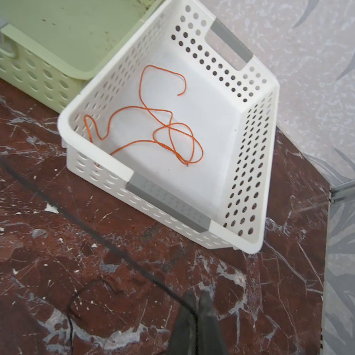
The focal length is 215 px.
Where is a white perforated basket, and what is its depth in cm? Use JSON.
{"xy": [250, 168], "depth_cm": 30.4}
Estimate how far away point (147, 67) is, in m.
0.328
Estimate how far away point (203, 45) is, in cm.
35.9
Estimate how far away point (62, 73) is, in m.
0.188
